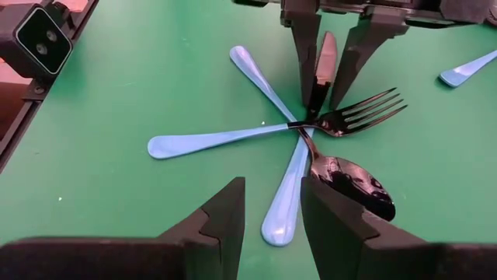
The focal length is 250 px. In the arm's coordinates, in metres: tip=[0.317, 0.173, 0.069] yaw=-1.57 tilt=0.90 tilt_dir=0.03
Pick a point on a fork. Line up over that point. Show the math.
Fork: at (340, 123)
Going straight down, the gripper lands at: (268, 222)
Gap right in the image ≈ 0.064 m
Gap up in the image ≈ 0.083 m
Image right, in the arm's axes = (cos(yaw), sin(yaw)) = (cos(-1.57), sin(-1.57)) = (0.001, -1.000)
Image up, in the arm's axes = (-sin(yaw), cos(yaw)) = (1.000, 0.001)
Move = gap right × image right + gap up × image up = 0.064 × (0.001, -1.000) + 0.083 × (1.000, 0.001) = (0.083, -0.064) m
Target = tip + move = (0.317, 0.173) + (0.083, -0.064) = (0.400, 0.109) m
Length of the move = √(0.083² + (-0.064)²) = 0.105 m
Lined up before the move (within 0.02 m)? 0.105 ≥ 0.02, so no
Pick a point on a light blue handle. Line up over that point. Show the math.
Light blue handle: at (168, 146)
Going straight down, the gripper lands at: (268, 222)
Gap right in the image ≈ -0.077 m
Gap up in the image ≈ 0.057 m
Image right, in the arm's axes = (cos(yaw), sin(yaw)) = (cos(-1.57), sin(-1.57)) = (0.001, -1.000)
Image up, in the arm's axes = (-sin(yaw), cos(yaw)) = (1.000, 0.001)
Move = gap right × image right + gap up × image up = -0.077 × (0.001, -1.000) + 0.057 × (1.000, 0.001) = (0.057, 0.077) m
Target = tip + move = (0.317, 0.173) + (0.057, 0.077) = (0.374, 0.250) m
Length of the move = √(0.057² + 0.077²) = 0.096 m
Lined up before the move (within 0.02 m)? 0.096 ≥ 0.02, so no
